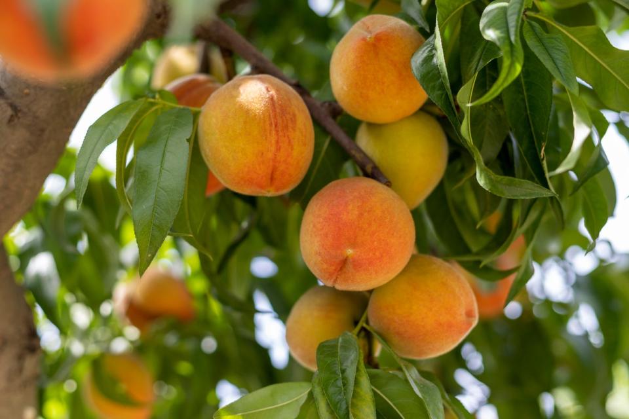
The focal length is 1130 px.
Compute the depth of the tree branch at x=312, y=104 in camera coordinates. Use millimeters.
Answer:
Roughly 732 millimeters.
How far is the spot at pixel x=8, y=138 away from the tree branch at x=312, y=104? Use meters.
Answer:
It's about 0.192 meters.
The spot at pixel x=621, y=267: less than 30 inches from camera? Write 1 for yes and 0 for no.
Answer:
0
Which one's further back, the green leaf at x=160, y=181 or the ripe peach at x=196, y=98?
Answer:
The more distant is the ripe peach.
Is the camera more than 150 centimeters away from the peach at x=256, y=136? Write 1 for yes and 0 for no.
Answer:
0
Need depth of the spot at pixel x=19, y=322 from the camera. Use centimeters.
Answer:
I'd say 81.6 centimeters.
